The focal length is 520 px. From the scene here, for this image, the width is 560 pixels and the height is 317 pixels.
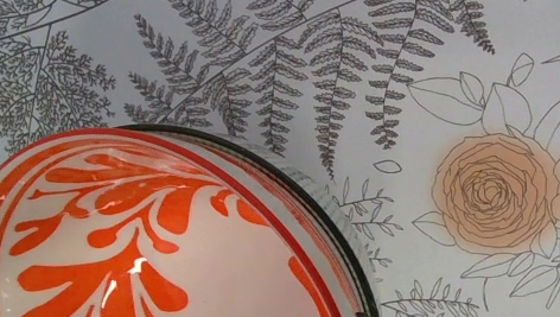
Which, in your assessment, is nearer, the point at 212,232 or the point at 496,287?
the point at 496,287

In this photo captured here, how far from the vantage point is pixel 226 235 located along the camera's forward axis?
185mm

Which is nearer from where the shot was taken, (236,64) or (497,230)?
(497,230)

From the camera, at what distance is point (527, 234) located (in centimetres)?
15.8

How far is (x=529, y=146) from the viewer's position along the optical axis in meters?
0.15

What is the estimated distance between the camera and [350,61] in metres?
0.17

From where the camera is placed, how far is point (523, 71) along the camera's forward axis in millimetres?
149

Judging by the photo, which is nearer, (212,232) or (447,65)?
(447,65)

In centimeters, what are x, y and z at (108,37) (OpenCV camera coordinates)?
(-6.2, -4.5, 20.1)

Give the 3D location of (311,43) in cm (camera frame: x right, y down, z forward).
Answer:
(1.1, -3.9, 17.3)

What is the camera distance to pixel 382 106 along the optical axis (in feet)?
0.55

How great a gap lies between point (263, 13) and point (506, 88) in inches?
3.31

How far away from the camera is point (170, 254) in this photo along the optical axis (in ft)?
0.62

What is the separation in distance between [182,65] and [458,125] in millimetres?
100

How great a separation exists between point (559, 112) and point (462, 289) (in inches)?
2.65

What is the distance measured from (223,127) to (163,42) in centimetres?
3.8

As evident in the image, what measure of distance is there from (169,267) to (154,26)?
8.6cm

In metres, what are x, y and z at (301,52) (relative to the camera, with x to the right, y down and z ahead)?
(0.008, -0.036, 0.175)

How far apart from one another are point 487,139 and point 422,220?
1.37 inches

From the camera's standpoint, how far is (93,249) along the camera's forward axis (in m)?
0.18

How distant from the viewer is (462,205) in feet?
0.54
